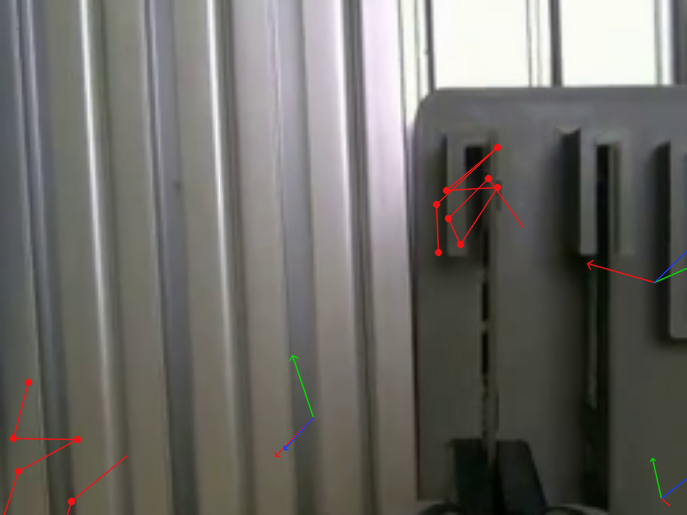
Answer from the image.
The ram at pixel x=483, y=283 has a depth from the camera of 0.228 metres.
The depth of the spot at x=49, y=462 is 0.254 metres.
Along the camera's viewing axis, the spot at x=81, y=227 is 0.251 metres out.
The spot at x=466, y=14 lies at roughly 0.233 metres from the camera.
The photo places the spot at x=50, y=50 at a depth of 0.249 metres.
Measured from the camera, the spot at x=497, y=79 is 0.232 metres away.
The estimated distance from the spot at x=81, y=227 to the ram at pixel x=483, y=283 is 0.129 metres.
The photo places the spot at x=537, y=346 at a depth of 0.226 metres.
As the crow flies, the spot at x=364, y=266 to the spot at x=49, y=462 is 0.120 metres.
